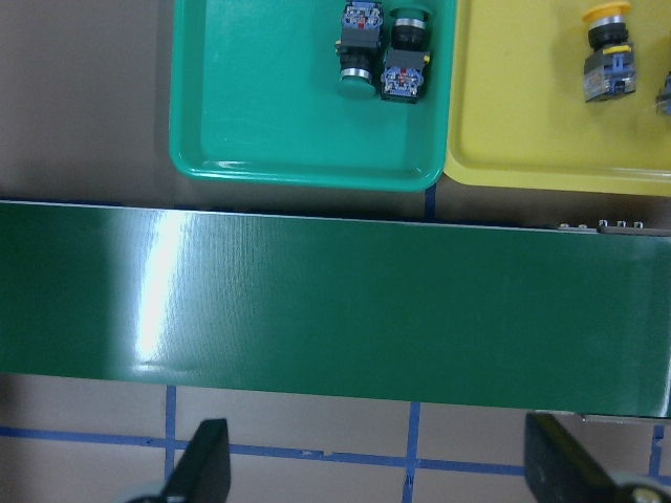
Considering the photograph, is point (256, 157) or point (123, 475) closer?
point (256, 157)

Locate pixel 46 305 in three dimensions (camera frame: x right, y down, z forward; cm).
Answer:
(-25.2, 4.7, 42.1)

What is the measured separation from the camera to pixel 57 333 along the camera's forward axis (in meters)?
0.422

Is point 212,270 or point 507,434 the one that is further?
point 507,434

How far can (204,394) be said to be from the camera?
1.616 feet

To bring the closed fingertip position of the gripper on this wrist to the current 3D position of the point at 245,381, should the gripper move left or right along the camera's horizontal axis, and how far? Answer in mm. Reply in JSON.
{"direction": "left", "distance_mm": 91}

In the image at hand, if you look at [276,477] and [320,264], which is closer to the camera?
[320,264]

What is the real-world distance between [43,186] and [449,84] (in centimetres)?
40.3

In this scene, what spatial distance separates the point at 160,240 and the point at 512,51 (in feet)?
1.182

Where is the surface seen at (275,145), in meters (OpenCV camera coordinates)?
(-0.060, -0.102, 0.466)

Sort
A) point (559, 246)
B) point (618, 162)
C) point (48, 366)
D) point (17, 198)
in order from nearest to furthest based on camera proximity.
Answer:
1. point (559, 246)
2. point (48, 366)
3. point (618, 162)
4. point (17, 198)

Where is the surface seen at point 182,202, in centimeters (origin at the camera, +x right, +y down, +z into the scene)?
(-15.2, -4.8, 47.9)

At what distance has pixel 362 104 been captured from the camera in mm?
459

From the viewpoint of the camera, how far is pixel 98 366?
425mm

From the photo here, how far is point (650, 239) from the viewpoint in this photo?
39.4 centimetres

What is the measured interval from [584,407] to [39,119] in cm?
56.8

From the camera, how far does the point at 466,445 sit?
0.482 m

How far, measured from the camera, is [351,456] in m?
0.489

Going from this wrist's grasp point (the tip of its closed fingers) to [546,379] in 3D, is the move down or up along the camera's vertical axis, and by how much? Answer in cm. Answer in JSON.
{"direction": "down", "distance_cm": 4.9}

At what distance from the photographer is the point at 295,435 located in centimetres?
49.1

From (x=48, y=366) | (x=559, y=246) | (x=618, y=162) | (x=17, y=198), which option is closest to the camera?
(x=559, y=246)

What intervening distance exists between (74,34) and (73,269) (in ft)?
0.768

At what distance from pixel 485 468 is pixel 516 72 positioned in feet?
1.258

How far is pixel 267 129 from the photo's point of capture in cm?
46.5

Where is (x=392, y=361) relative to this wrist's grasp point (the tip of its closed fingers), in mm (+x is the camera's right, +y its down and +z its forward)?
(35, 35, 253)

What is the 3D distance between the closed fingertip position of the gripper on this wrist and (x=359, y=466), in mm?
366

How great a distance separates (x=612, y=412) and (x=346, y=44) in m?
0.385
